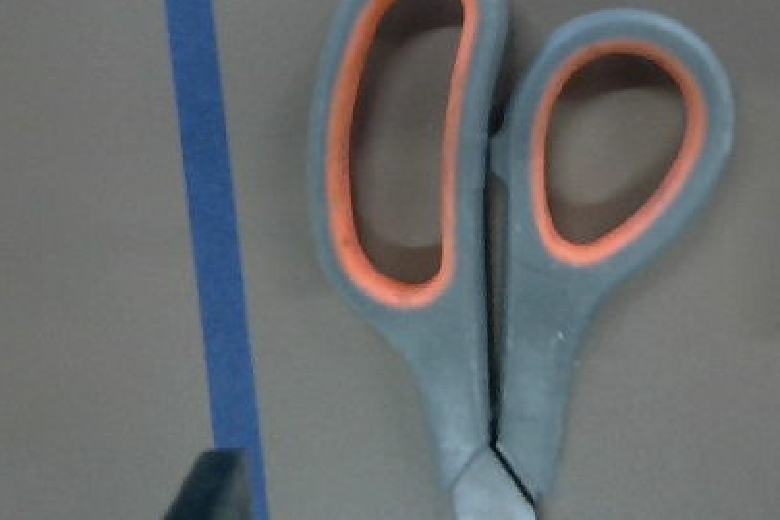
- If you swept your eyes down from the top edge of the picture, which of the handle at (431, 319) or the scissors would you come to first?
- the handle
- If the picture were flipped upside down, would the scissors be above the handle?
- yes
